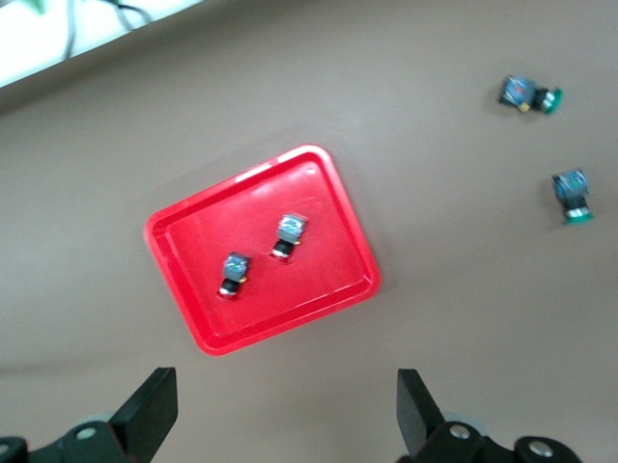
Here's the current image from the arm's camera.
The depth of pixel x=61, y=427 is 72.4 cm.
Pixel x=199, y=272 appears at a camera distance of 64.8 cm.
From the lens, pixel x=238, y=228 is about 63.2 cm away.
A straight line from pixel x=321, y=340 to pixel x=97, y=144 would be 51.2 cm long.
